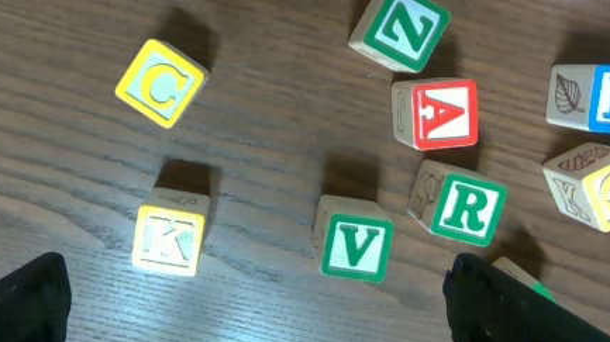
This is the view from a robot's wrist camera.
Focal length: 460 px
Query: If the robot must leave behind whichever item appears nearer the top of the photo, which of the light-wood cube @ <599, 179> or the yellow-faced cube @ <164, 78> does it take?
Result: The light-wood cube.
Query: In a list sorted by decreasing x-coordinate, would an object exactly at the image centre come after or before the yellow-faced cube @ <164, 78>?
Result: Before.
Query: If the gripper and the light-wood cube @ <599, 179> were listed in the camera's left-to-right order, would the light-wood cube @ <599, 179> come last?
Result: Yes.
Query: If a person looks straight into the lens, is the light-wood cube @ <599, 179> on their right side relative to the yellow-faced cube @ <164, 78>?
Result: No.
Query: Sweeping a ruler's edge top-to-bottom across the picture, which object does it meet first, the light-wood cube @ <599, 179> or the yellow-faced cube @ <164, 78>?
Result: The yellow-faced cube.
